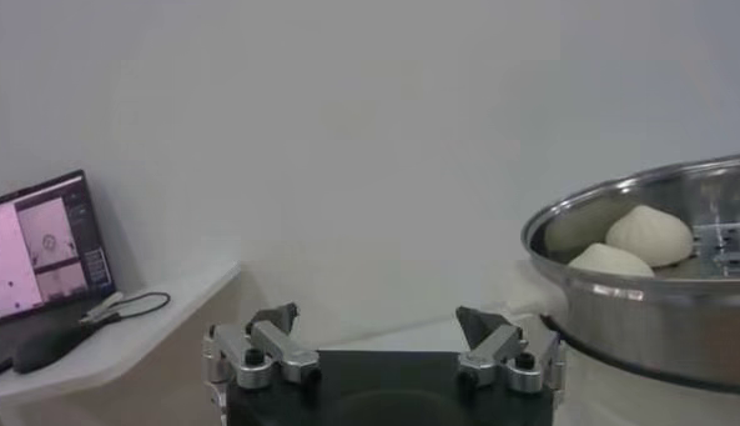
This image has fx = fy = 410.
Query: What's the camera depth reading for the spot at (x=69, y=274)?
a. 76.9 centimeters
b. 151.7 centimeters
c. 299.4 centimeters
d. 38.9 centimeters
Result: a
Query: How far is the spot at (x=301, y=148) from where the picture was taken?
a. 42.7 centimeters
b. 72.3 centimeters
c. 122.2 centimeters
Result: b
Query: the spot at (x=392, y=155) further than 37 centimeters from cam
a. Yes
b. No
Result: a
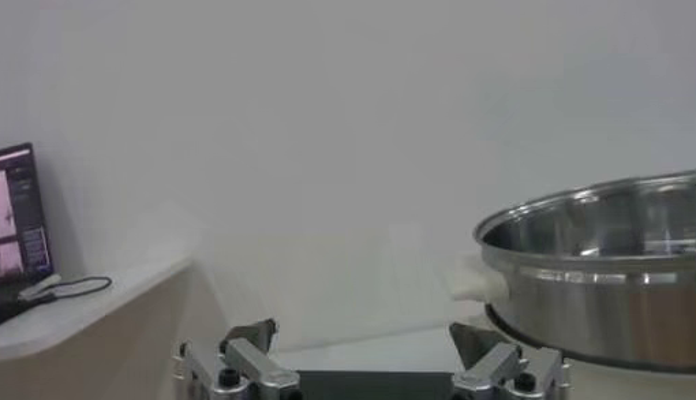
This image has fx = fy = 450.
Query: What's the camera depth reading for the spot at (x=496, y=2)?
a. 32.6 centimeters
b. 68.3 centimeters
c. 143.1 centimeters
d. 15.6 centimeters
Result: b
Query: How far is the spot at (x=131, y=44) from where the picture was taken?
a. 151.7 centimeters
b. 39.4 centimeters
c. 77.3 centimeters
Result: c
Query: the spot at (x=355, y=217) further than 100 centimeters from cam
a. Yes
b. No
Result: b
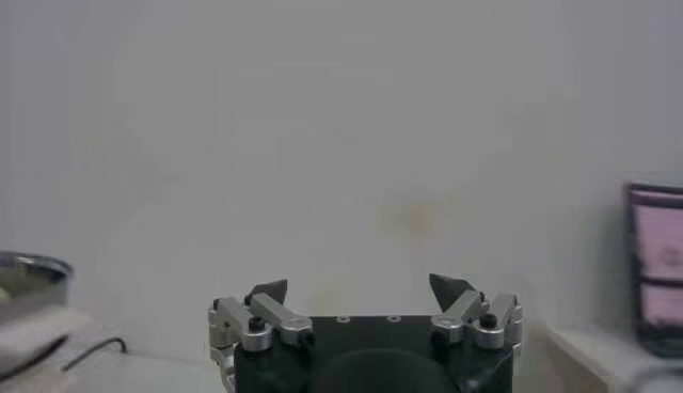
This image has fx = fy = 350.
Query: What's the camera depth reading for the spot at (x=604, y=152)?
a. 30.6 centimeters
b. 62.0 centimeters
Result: b
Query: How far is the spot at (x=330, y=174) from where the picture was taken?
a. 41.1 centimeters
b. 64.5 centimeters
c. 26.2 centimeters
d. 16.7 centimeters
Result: b
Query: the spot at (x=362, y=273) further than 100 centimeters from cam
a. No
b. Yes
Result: a
